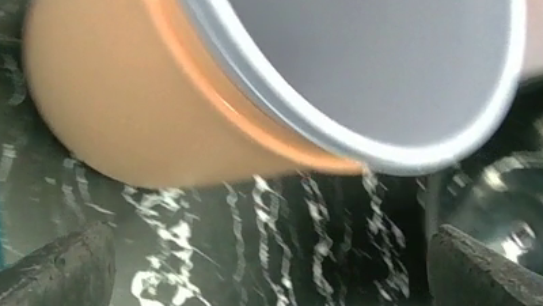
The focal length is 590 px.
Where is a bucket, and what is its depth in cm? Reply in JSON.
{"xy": [274, 25], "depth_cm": 46.1}
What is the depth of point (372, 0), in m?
0.405
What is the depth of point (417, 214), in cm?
69.7
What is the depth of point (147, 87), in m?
0.296
